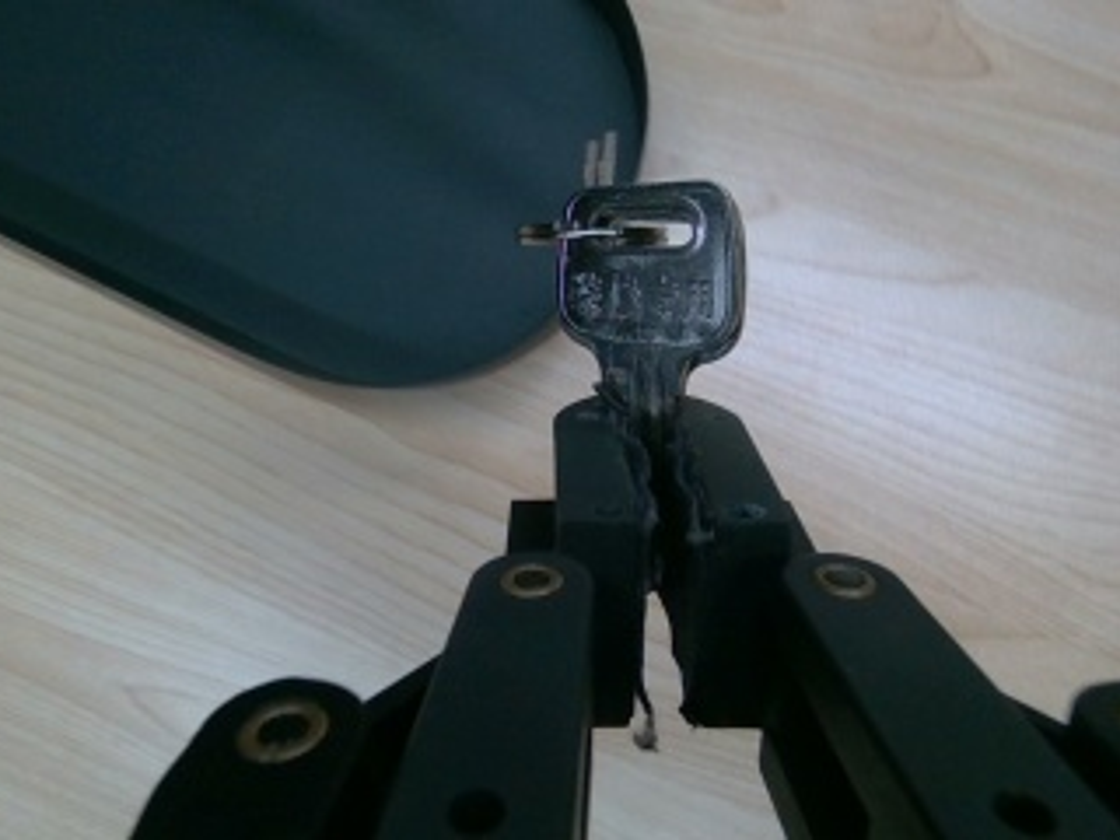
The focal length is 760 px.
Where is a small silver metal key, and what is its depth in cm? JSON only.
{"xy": [649, 292], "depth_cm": 10.0}
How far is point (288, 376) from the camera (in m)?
0.242
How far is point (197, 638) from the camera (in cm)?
24.4
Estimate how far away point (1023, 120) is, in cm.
23.1
